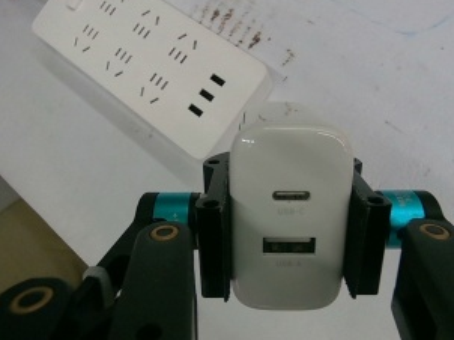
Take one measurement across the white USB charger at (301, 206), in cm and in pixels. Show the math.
Physical size ≈ 3.0 cm
Endpoints: (232, 206), (348, 206)
Size in pixels = 348 − 232 = 116 px
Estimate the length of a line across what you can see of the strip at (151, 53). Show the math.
Physical size ≈ 8.5 cm
Endpoints: (117, 97), (183, 13)
Size in pixels = √((183 − 117)² + (97 − 13)²) = 107 px
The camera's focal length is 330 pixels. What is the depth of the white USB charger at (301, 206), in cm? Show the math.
Depth = focal length × physical size ÷ size in pixels = 330 × 3.0 ÷ 116 = 8.5 cm
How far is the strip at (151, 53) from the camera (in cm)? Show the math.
Depth = focal length × physical size ÷ size in pixels = 330 × 8.5 ÷ 107 = 26.2 cm
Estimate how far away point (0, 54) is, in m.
0.335
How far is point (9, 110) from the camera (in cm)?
32.1
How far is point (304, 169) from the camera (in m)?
0.082
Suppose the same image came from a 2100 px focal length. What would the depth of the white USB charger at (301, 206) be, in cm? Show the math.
Depth = focal length × physical size ÷ size in pixels = 2100 × 3.0 ÷ 116 = 54.3 cm
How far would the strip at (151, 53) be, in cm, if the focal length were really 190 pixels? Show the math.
Depth = focal length × physical size ÷ size in pixels = 190 × 8.5 ÷ 107 = 15.1 cm
